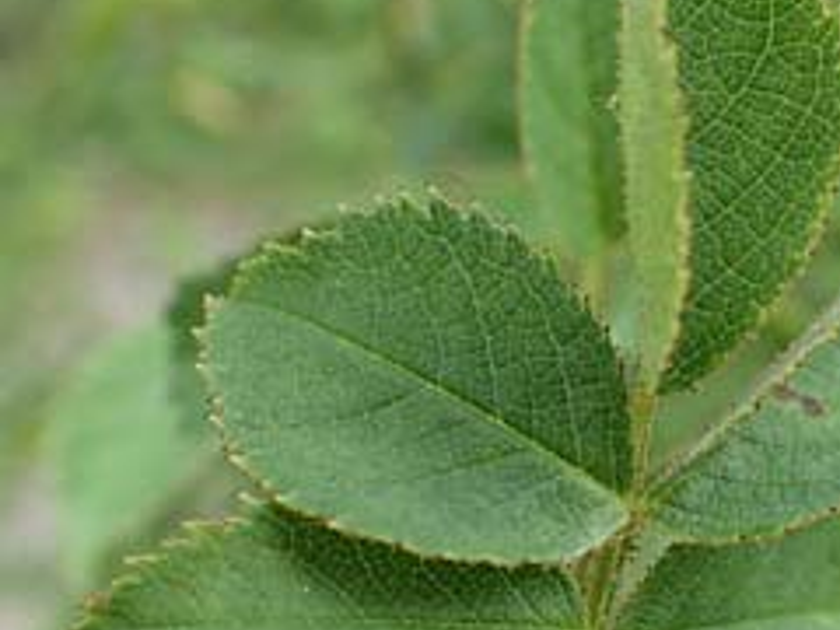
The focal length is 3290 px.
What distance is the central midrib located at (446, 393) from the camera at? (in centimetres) Approximately 15.7 cm.
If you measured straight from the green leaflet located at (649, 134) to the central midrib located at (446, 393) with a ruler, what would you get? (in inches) Approximately 0.7 in.
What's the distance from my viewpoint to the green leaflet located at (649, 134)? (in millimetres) Approximately 147 mm.
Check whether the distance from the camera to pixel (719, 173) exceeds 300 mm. No.
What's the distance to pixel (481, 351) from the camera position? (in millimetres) Approximately 158 mm.
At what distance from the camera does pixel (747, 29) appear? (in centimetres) Approximately 15.4 cm.
